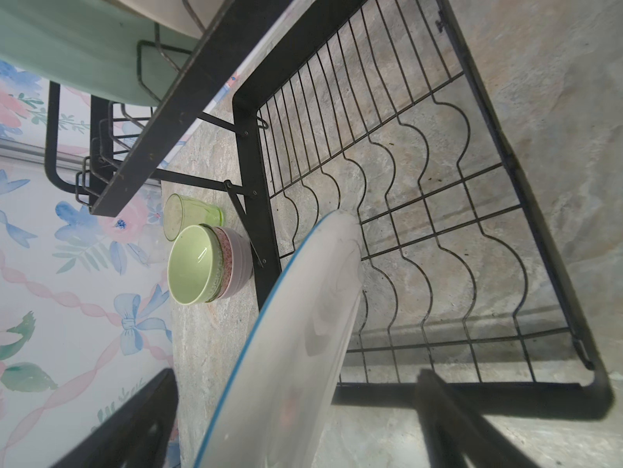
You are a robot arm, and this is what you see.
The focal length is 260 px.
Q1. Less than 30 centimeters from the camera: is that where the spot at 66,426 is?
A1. no

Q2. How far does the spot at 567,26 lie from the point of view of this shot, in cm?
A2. around 22.7 centimeters

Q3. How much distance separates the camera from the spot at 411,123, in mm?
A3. around 294 millimeters

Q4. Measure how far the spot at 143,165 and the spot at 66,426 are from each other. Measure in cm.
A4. around 64.4 centimeters

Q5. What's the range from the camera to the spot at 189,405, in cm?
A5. around 56.0 centimeters

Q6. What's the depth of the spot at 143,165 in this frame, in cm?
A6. around 16.0 centimeters

